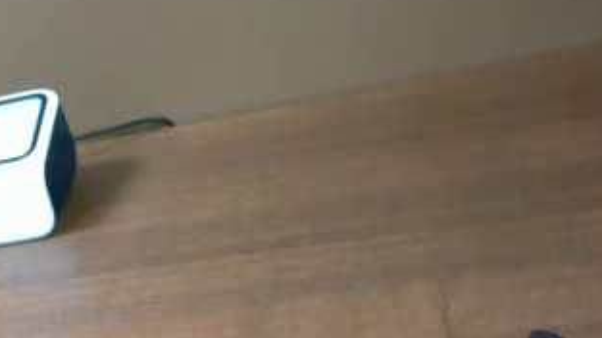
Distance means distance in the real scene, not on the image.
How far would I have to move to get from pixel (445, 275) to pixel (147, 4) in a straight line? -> Straight line: 371 millimeters.
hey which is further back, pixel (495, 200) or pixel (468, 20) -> Pixel (468, 20) is the farther one.
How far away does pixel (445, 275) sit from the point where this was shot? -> It's roughly 384 millimeters from the lens.
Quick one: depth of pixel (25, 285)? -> It's about 441 millimeters away.
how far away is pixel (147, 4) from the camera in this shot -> About 576 millimeters from the camera.
